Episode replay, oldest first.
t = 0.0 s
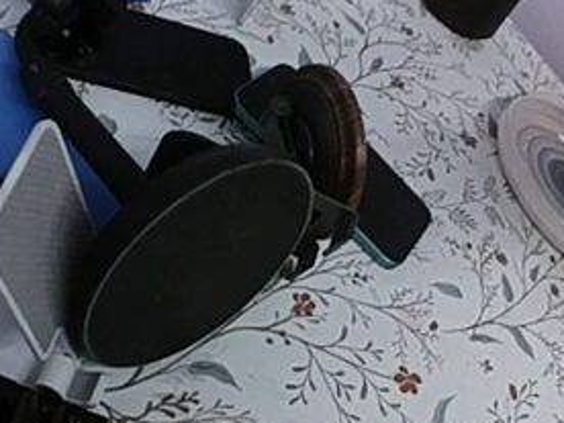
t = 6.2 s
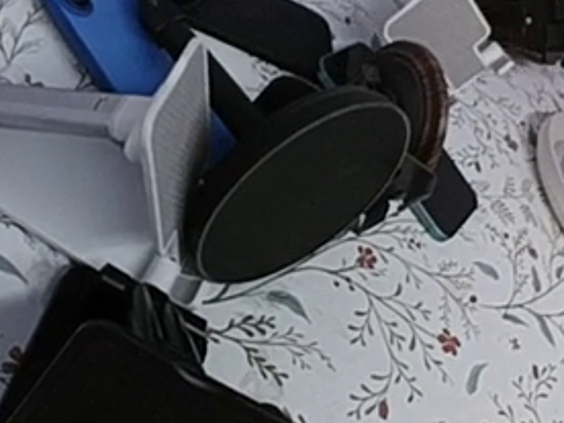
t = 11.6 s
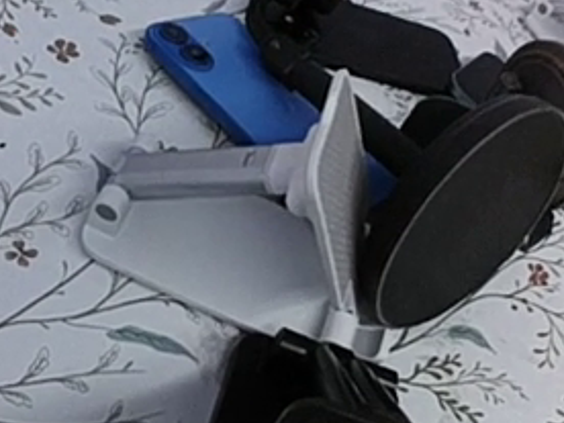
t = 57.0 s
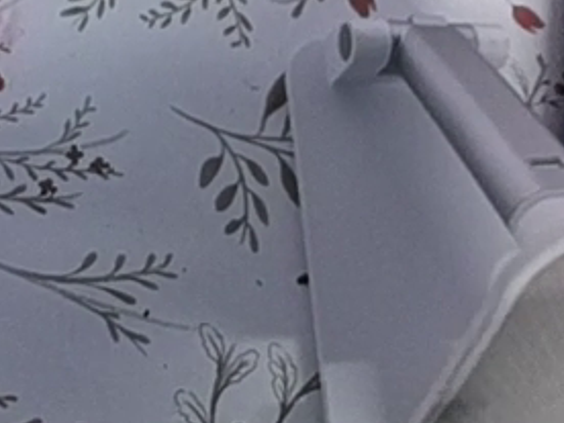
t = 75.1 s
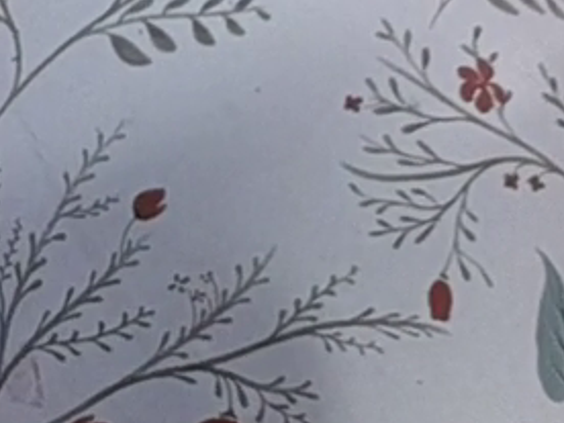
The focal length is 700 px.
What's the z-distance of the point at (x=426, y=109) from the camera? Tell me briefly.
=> I'd estimate 5.9 inches.
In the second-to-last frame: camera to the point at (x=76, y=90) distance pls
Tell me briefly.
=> 6.5 inches, roughly.
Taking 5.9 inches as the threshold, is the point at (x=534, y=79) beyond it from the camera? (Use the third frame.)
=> yes
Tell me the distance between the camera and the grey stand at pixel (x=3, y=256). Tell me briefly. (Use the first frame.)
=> Around 8.2 inches.
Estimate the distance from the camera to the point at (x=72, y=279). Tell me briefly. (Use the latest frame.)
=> It's roughly 4.9 inches from the lens.
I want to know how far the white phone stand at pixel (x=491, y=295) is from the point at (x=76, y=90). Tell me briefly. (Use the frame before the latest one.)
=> Straight line: 4.5 inches.
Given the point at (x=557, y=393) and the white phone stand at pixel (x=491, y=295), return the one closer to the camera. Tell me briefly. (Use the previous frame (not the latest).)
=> It's the white phone stand at pixel (x=491, y=295).
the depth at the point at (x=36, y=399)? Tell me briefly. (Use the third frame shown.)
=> Its depth is about 9.0 inches.
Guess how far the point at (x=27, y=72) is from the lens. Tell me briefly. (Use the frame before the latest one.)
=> Approximately 6.4 inches.
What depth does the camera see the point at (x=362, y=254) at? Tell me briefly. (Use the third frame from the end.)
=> The depth is 10.2 inches.
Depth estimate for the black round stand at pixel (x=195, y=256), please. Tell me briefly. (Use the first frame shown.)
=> Looks like 10.4 inches.
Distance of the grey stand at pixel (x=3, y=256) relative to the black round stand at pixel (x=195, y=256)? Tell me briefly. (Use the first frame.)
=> Around 3.0 inches.
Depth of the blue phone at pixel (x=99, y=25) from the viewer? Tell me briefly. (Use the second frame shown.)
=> 13.7 inches.
